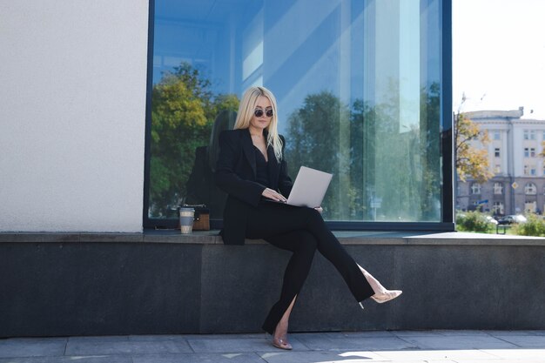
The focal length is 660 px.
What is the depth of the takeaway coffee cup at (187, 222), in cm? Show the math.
Edges: (187, 207), (187, 234)
Physical size ≈ 20.7 cm
Size in the image = 234 - 207 = 27 px
Distance = focal length × physical size / size in the image = 660 × 20.7 / 27 = 506.0 cm
